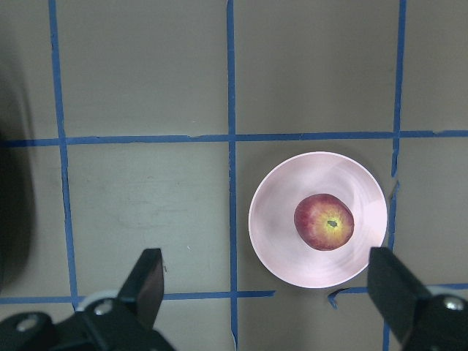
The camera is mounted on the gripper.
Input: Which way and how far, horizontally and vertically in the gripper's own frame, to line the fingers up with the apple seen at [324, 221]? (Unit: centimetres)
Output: right 8.9, down 7.6
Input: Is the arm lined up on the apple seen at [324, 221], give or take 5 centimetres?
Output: No
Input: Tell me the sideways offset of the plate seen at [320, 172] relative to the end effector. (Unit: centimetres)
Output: right 9.7
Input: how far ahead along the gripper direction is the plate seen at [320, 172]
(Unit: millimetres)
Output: 338
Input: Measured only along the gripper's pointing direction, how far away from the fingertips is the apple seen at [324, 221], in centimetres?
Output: 26.6
